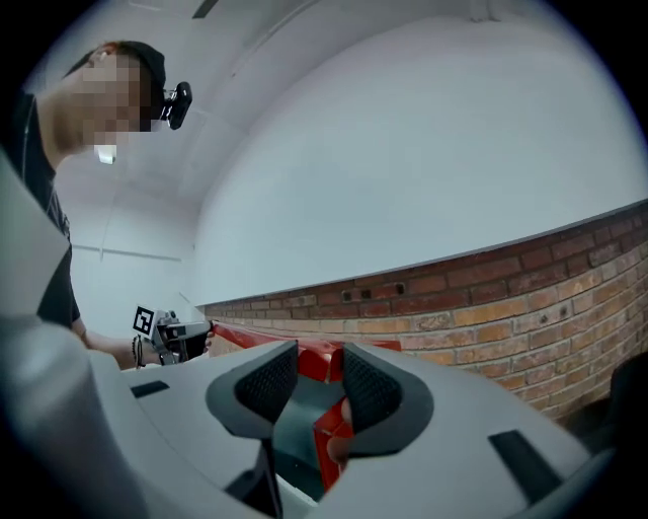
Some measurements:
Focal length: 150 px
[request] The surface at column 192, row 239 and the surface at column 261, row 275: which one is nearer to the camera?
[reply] surface at column 261, row 275
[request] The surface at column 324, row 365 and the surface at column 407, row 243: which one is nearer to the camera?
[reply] surface at column 324, row 365
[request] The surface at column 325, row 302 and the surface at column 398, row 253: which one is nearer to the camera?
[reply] surface at column 398, row 253
